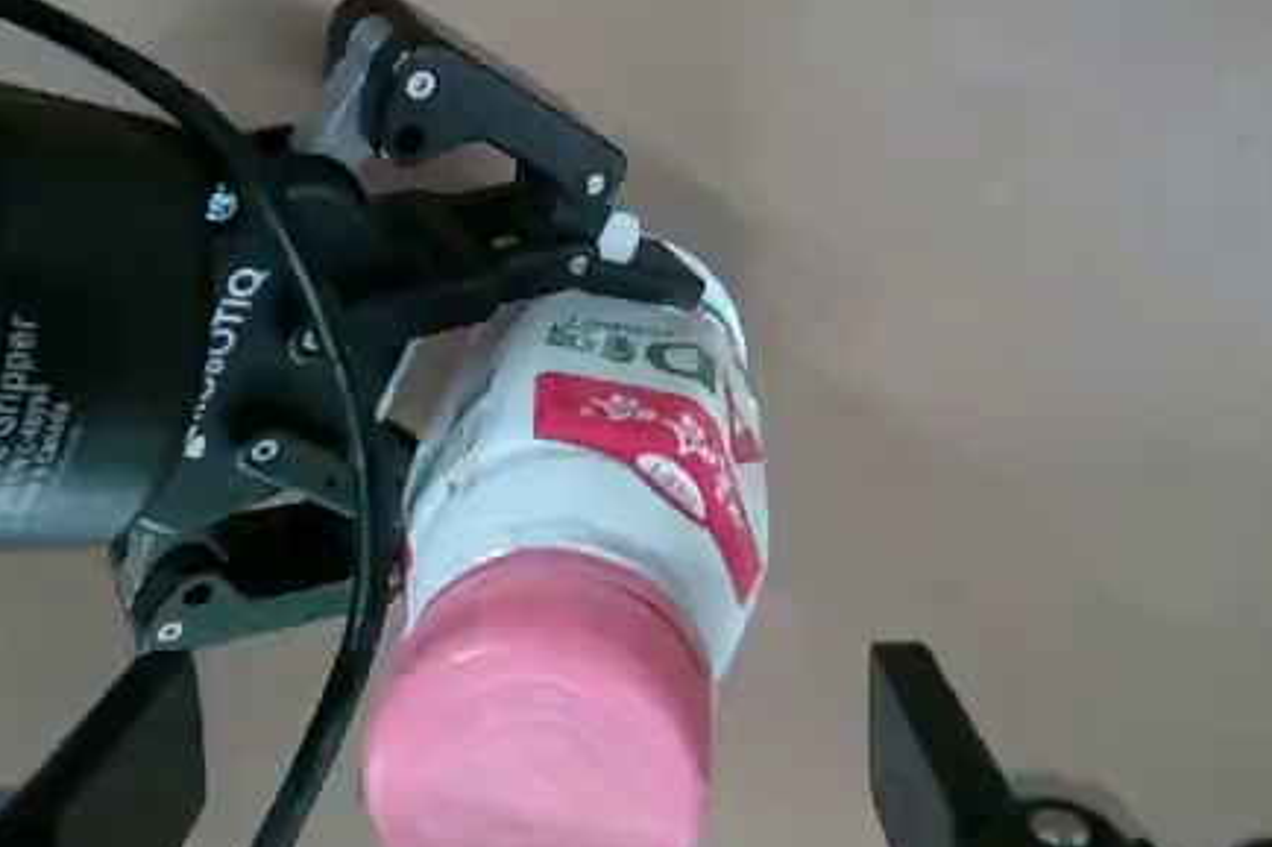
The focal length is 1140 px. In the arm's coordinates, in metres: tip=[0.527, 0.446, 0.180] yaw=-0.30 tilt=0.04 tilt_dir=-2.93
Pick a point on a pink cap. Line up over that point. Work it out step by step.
Pink cap: at (543, 751)
Where the gripper would land: (546, 654)
Gap right in the picture: about 0.002 m
Gap up in the picture: about 0.003 m
Picture right, in the arm's axes = (cos(yaw), sin(yaw)) = (cos(-0.30), sin(-0.30)) = (0.955, -0.296)
Picture up, in the arm's axes = (-sin(yaw), cos(yaw)) = (0.296, 0.955)
Move = gap right * picture right + gap up * picture up = 0.002 * (0.955, -0.296) + 0.003 * (0.296, 0.955) = (0.003, 0.002) m
Goal = tip + move = (0.527, 0.446) + (0.003, 0.002) = (0.530, 0.448) m
Length of the move = sqrt(0.003^2 + 0.002^2) = 0.004 m
Lined up already (within 0.02 m)? 0.004 < 0.02, so yes
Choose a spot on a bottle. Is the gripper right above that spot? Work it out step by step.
Bottle: at (596, 444)
Where the gripper would land: (546, 654)
Gap right in the picture: about 0.007 m
Gap up in the picture: about 0.025 m
Picture right, in the arm's axes = (cos(yaw), sin(yaw)) = (cos(-0.30), sin(-0.30)) = (0.955, -0.296)
Picture up, in the arm's axes = (-sin(yaw), cos(yaw)) = (0.296, 0.955)
Move = gap right * picture right + gap up * picture up = 0.007 * (0.955, -0.296) + 0.025 * (0.296, 0.955) = (0.014, 0.022) m
Goal = tip + move = (0.527, 0.446) + (0.014, 0.022) = (0.541, 0.468) m
Length of the move = sqrt(0.014^2 + 0.022^2) = 0.026 m
Lined up (within 0.02 m)? 0.026 >= 0.02, so no
